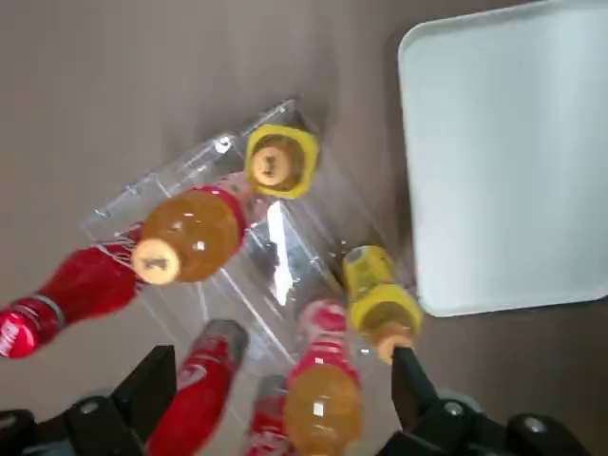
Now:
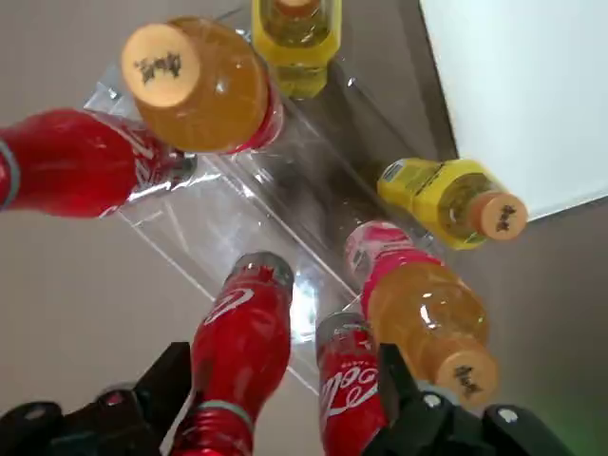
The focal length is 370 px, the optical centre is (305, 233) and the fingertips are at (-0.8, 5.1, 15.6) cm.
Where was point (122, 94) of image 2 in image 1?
[141, 191]
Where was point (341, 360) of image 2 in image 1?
[263, 422]
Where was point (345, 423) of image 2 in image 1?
out of view
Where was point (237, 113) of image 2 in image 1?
[212, 258]
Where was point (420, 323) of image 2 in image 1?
[312, 420]
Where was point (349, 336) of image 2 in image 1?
[274, 401]
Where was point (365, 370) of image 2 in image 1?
[276, 435]
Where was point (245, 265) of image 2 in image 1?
[209, 336]
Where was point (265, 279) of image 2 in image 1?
[219, 355]
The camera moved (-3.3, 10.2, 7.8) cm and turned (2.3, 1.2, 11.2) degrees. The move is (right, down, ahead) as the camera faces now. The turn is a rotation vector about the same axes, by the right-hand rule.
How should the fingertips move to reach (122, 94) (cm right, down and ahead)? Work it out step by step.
Match in image 1: (141, 191)
Lens distortion: small
With the camera's turn undone = (141, 191) rotated by (-2.3, -1.2, -11.2) degrees = (128, 239)
Shift in y = 239 − 94 = 145 px
Pixels from centre = 239 − 233 = 6 px
Depth = (focal length × move down − pixels from centre × move ahead) ÷ shift = (370 × 10.2 − 6 × 7.8) ÷ 145 = (3774 − 46.8) ÷ 145 = 3727.2 ÷ 145 = 25.7 cm
Right of the camera ≈ -12.9 cm
Down from the camera ≈ -9.8 cm
From the fingertips = (right, down, depth) − fingertips = (-12.9, -9.8, 25.7) − (-0.8, 5.1, 15.6) = (-12.1, -14.9, 10.1) cm
Between the fingers? no
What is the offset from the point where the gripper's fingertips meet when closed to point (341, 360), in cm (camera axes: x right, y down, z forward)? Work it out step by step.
Match in image 1: (263, 422)
Lens distortion: small
With the camera's turn undone = (263, 422) rotated by (-2.3, -1.2, -11.2) degrees = (294, 447)
Shift in y = 447 − 360 = 87 px
Pixels from centre = 447 − 233 = 214 px
Depth = (focal length × move down − pixels from centre × move ahead) ÷ shift = (370 × 10.2 − 214 × 7.8) ÷ 87 = (3774 − 1669.2) ÷ 87 = 2104.8 ÷ 87 = 24.2 cm
Right of the camera = (x − centre x) × depth ÷ focal length = (341 − 305) × 24.2 ÷ 370 = 2.4 cm
Down from the camera = (y − centre y) × depth ÷ focal length = (360 − 233) × 24.2 ÷ 370 = 8.3 cm
From the fingertips = (right, down, depth) − fingertips = (2.4, 8.3, 24.2) − (-0.8, 5.1, 15.6) = (3.2, 3.2, 8.6) cm
Between the fingers? no
